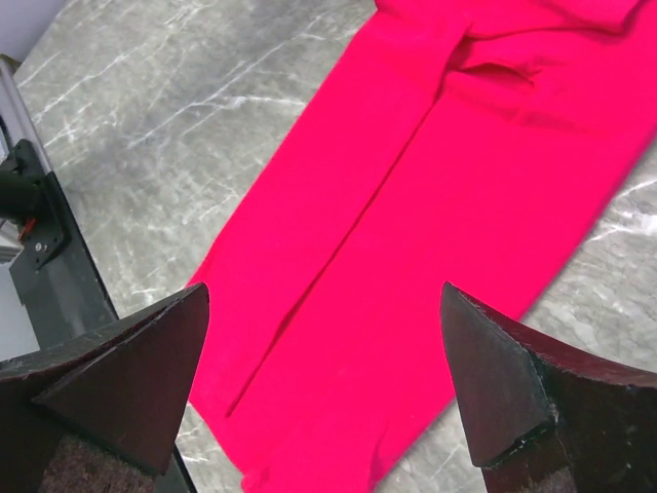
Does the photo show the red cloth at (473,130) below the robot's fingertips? no
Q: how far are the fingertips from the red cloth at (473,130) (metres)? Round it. 0.23
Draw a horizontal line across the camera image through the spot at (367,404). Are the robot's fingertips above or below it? above
